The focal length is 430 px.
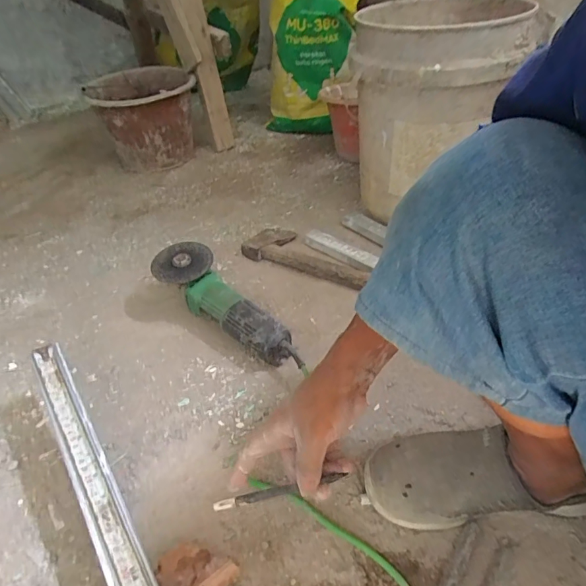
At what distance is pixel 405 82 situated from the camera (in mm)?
682

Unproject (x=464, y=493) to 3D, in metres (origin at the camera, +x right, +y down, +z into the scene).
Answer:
(0.172, 0.201, 0.435)

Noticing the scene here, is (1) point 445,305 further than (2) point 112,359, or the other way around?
(2) point 112,359

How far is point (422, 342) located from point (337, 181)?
87.0cm

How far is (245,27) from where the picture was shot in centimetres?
136.7

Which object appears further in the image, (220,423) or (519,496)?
(220,423)

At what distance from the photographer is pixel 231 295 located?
66.8cm

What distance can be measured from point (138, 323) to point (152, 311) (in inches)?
1.44

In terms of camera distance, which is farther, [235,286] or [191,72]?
[191,72]

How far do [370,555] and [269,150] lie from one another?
1066 mm

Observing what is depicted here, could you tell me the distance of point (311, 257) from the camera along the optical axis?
81.5cm

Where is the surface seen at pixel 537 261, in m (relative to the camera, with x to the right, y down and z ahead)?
(0.123, -0.016, 0.219)

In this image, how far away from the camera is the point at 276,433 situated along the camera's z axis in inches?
16.67

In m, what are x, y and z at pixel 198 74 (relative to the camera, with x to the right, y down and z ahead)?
(-0.224, -0.517, 1.031)

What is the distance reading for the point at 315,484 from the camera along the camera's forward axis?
0.406 m

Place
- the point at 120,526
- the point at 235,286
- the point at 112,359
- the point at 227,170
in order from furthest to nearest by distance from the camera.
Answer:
the point at 227,170
the point at 235,286
the point at 112,359
the point at 120,526

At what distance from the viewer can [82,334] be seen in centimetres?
69.8

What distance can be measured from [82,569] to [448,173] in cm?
49.1

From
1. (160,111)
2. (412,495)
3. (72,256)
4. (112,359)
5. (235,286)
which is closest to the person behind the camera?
(412,495)

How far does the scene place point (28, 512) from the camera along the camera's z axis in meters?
0.479

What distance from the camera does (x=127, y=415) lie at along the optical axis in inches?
22.68

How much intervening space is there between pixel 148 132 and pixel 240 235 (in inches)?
15.57

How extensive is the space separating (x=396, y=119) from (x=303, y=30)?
1.772ft
